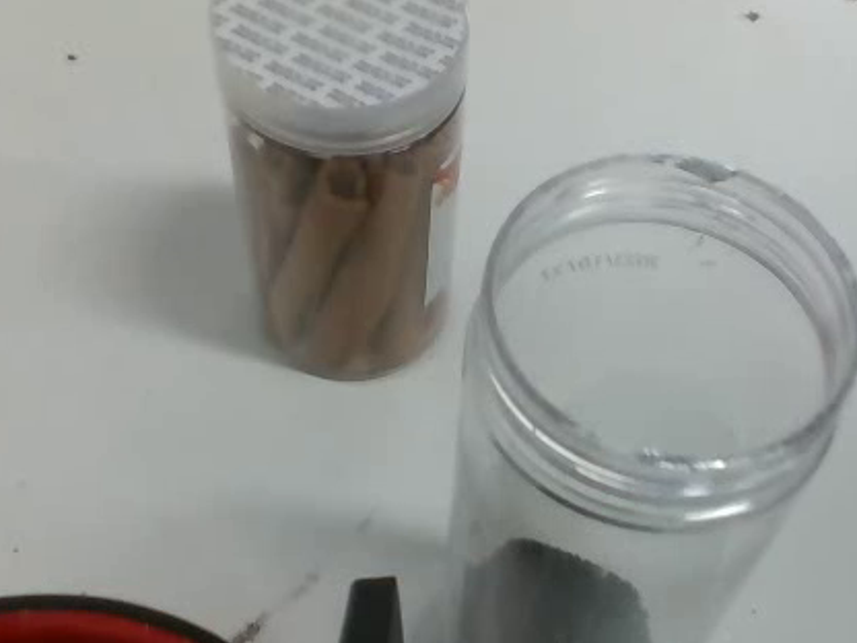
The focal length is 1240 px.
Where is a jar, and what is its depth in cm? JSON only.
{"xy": [664, 349], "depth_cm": 19.7}
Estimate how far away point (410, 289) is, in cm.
36.4
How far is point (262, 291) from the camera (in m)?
0.378
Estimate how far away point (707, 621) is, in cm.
25.0
